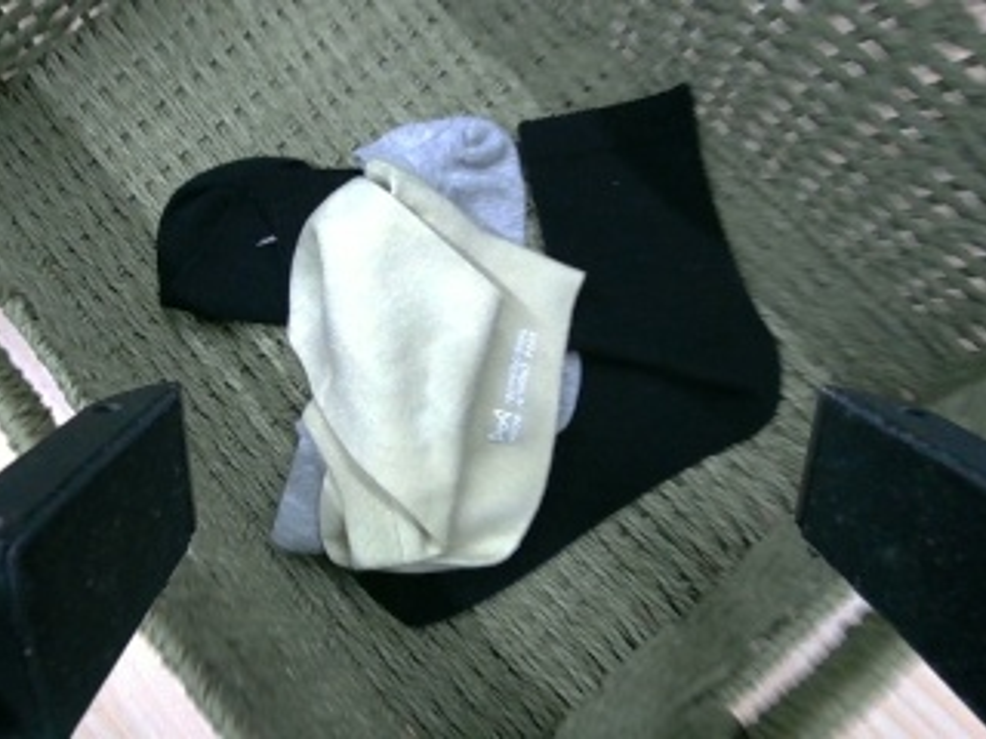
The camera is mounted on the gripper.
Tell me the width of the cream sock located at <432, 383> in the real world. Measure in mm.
97mm.

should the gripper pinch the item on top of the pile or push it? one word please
pinch

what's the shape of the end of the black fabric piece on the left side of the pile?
rounded, like a sock toe

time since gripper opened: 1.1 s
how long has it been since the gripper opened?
1.1 s

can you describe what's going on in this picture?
a small pile of socks is lying on a woven, greenish surface, with a cream one on top of grey and black ones. two dark gripper jaws come in from the left and right edges. a pale floor shows in the lower corners.

